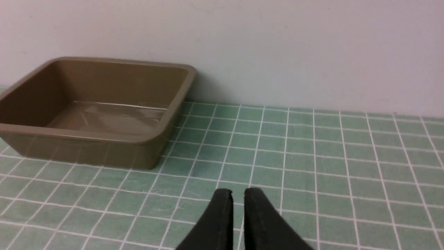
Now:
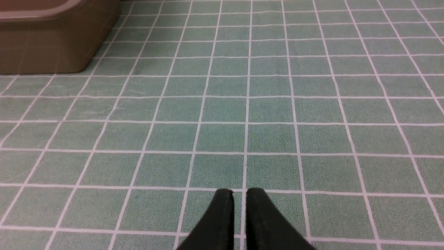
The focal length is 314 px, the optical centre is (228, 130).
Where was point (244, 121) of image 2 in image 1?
hidden
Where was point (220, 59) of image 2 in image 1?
[260, 168]
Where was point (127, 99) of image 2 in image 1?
[186, 200]
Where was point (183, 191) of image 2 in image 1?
out of view
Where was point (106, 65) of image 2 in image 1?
[170, 164]
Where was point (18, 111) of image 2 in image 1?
[104, 202]
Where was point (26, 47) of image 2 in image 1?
[115, 152]
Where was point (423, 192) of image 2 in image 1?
out of view
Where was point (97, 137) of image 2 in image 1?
[163, 235]
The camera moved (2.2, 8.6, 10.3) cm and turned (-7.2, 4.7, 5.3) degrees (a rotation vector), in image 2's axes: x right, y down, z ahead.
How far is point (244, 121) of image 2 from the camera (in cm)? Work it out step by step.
Same point in image 1: hidden, so can't triangulate
Depth by eye ~ 31.9 cm
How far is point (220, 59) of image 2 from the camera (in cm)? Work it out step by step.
Same point in image 1: (260, 168)
Lens distortion: small
With the camera's turn undone = (260, 168) rotated by (7.2, -4.7, -5.3) degrees = (236, 126)
Parallax in y = 126 - 59 = 67 px
Pixels from centre = 126 - 130 = -4 px
Depth = (focal length * move down - pixels from centre * move ahead) / parallax = (314 * 8.6 - (-4) * 10.3) / 67 = (2700.4 - (-41.2)) / 67 = 2741.6 / 67 = 40.9 cm
